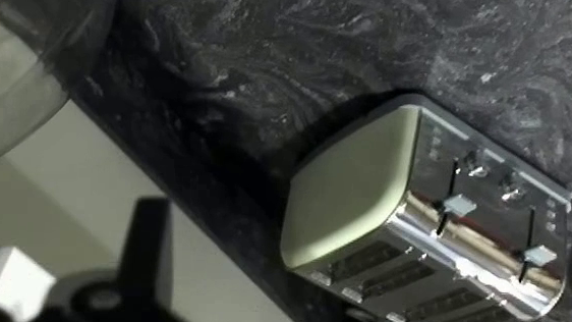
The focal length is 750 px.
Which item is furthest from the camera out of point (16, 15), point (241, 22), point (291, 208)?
point (291, 208)

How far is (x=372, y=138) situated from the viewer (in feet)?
3.107

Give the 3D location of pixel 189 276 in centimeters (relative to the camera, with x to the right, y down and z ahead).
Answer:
(-14.2, 16.9, 109.0)

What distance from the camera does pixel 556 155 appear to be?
949 mm

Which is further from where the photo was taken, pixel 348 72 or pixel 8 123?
pixel 348 72

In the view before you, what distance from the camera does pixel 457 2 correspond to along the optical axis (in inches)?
31.25

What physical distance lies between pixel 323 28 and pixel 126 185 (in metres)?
0.364

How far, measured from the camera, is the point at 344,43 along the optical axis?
2.843ft

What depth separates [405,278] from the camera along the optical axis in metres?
0.938

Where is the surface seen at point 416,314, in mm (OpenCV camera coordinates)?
(170, 201, 1002)

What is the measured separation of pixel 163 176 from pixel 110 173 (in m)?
0.093

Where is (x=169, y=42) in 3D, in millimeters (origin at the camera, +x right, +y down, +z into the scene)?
(-145, -148, 917)

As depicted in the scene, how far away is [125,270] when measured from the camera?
125 mm

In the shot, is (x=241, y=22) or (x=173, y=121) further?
(x=173, y=121)

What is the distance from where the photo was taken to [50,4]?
0.723m

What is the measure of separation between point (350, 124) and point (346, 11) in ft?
0.642

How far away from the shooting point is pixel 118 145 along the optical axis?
1.026 meters

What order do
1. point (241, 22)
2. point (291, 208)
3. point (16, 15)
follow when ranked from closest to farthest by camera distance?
1. point (16, 15)
2. point (241, 22)
3. point (291, 208)

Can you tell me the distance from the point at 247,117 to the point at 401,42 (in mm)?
252

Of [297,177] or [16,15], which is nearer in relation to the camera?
[16,15]

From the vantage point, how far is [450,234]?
0.885 metres

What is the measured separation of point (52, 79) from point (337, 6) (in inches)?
12.49

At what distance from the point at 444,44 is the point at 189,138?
394 millimetres
